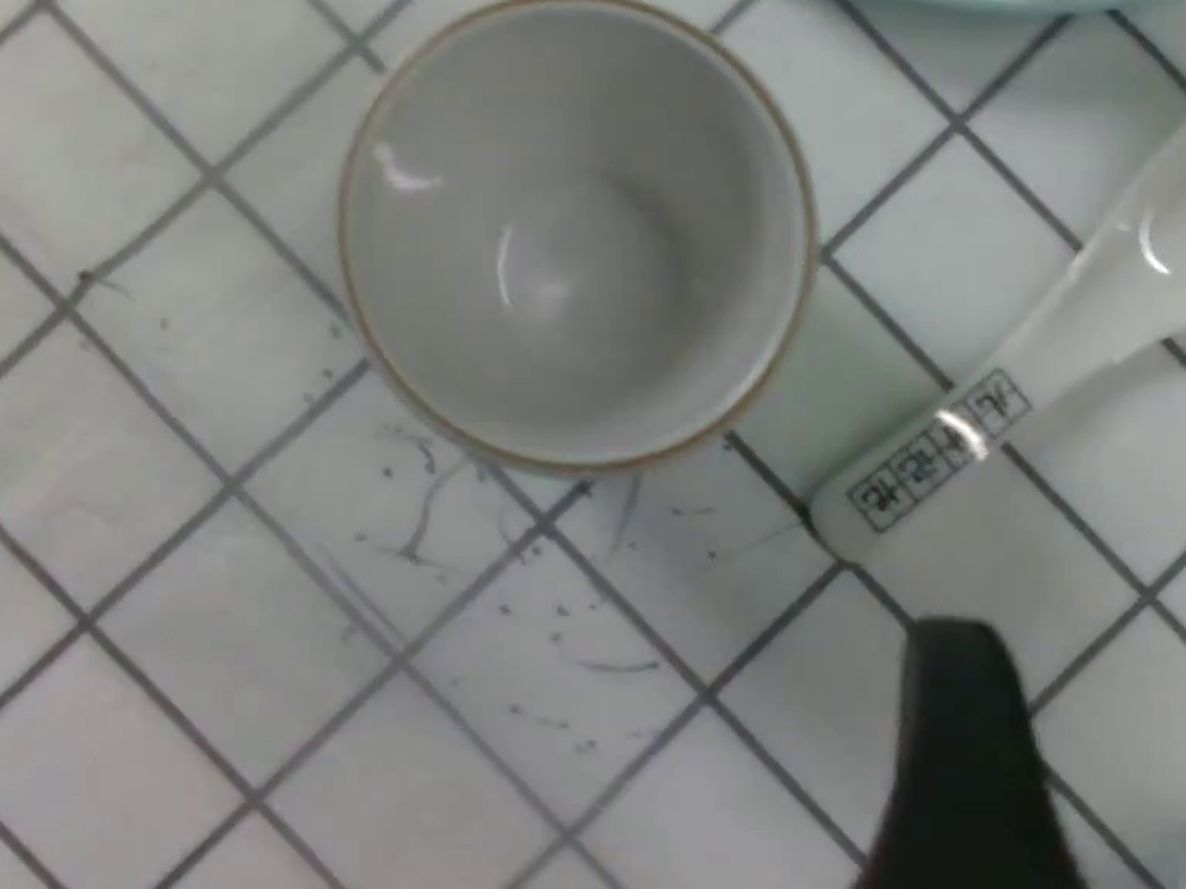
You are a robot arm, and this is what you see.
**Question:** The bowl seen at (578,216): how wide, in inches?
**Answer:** 2.9 inches

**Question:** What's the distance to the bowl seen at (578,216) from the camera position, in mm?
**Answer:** 292 millimetres

